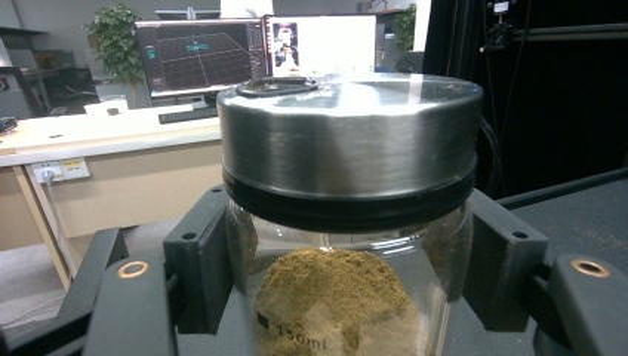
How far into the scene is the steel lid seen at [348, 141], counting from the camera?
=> About 0.05 meters.
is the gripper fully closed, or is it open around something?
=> It's open around the jar, not fully closed.
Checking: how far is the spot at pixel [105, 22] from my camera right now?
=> About 2.95 meters.
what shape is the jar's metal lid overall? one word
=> cylindrical
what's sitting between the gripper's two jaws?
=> a glass jar with a metal lid
